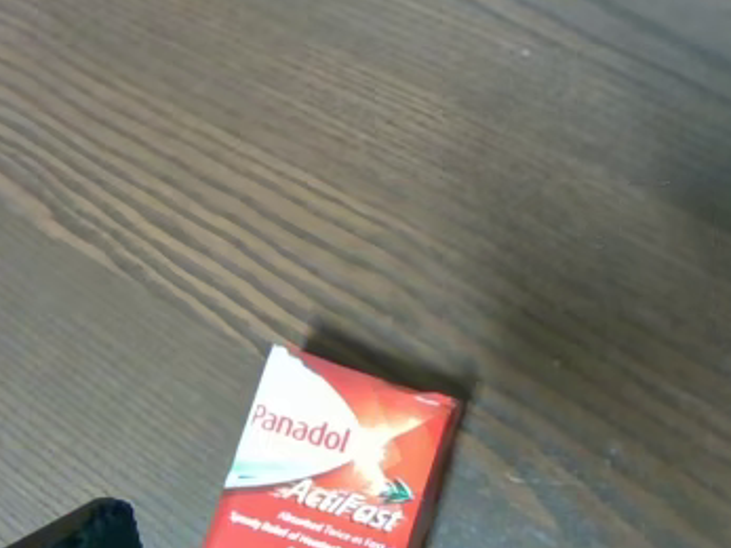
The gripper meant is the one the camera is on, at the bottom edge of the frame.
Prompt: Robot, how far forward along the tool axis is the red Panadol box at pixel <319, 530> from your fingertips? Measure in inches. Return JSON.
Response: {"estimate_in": 3.8}

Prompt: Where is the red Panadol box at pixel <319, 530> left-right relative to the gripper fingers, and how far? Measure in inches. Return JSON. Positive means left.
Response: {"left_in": 1.7}

